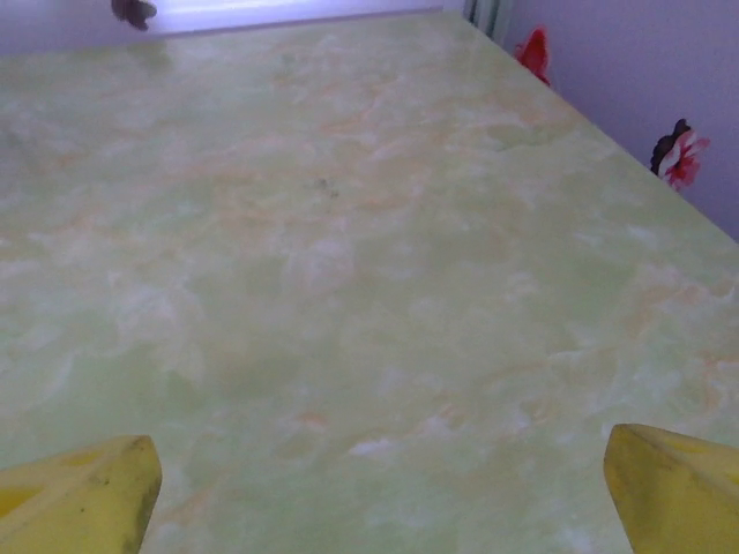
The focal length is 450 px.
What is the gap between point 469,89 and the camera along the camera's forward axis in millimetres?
322

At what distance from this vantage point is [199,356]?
0.174 metres

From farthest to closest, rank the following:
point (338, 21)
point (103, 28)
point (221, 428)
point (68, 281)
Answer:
1. point (338, 21)
2. point (103, 28)
3. point (68, 281)
4. point (221, 428)

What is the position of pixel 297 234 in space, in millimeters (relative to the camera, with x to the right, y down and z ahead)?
(-37, -21, 219)

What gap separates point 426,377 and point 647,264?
128 mm

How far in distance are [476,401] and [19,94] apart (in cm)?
34.7

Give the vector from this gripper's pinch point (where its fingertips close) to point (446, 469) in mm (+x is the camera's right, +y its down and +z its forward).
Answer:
(23, 27, 57)

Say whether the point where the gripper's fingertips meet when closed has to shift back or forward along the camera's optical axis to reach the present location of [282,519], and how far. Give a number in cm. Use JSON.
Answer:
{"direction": "forward", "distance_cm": 4.5}

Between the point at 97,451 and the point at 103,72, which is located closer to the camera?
the point at 97,451

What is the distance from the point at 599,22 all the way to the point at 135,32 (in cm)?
36.8

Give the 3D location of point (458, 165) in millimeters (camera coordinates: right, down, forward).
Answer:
(50, -65, 261)

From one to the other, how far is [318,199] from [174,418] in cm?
12.8

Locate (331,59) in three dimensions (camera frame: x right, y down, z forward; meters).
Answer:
(-0.032, -0.169, 0.346)

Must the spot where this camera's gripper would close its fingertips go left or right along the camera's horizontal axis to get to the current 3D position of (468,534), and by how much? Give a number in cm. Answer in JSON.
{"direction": "right", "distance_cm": 2.8}

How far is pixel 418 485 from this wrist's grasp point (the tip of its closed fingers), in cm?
6.3

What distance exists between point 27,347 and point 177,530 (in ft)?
0.321

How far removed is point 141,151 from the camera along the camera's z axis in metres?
0.259

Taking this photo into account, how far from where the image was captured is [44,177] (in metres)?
0.241

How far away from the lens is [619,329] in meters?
0.189

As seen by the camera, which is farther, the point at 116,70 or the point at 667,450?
the point at 116,70

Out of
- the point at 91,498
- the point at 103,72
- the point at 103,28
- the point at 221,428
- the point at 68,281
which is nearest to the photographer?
the point at 91,498

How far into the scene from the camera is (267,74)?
0.326m

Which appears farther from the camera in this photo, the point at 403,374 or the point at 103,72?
the point at 103,72

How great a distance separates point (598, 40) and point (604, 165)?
0.136m

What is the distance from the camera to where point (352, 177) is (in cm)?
25.0

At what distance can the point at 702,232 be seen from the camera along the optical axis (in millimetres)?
232

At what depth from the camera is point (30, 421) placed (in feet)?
0.507
